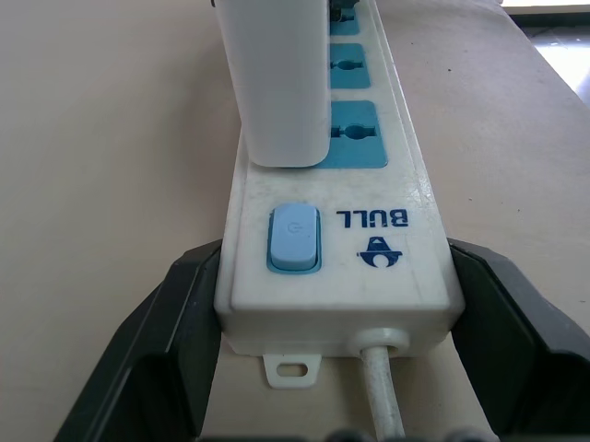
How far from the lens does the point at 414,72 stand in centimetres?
18.9

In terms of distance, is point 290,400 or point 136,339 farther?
point 290,400

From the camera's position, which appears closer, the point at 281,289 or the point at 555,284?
the point at 281,289

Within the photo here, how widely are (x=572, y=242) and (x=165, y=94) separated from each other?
7.20 inches

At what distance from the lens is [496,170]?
0.15 metres

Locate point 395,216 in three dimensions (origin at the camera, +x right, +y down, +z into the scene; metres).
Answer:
(0.026, -0.002, 0.094)

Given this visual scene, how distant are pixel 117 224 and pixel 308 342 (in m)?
0.08

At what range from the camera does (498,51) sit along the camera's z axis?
0.20 metres

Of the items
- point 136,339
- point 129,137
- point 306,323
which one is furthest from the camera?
point 129,137

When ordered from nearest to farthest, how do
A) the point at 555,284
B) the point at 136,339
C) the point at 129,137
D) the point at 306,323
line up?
the point at 136,339, the point at 306,323, the point at 555,284, the point at 129,137

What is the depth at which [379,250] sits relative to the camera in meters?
0.09

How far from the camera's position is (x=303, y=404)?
0.314ft

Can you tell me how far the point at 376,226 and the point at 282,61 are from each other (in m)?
0.04

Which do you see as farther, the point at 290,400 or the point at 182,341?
the point at 290,400

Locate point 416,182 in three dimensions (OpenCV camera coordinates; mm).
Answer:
(34, -11, 102)

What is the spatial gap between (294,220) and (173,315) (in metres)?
0.04

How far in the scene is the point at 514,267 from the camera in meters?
0.08

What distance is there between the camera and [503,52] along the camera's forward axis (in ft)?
0.66

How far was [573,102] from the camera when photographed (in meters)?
0.17

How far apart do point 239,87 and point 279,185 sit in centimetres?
2.9

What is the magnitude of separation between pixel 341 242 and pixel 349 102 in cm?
5.8

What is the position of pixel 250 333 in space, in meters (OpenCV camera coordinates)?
(-0.011, 0.027, 0.088)

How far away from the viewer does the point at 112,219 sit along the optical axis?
0.13 metres
